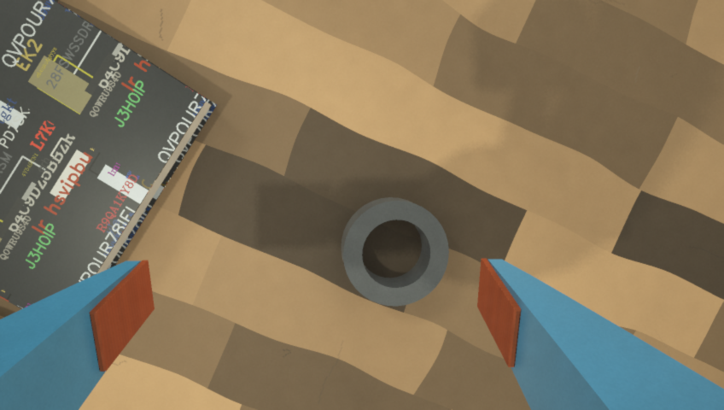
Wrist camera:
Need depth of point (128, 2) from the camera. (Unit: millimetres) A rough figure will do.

About 221 mm

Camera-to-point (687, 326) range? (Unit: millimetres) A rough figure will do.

About 263 mm

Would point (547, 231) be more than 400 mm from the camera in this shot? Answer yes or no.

No

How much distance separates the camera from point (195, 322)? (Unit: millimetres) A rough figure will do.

About 238 mm

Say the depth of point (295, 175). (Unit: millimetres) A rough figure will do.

About 235 mm

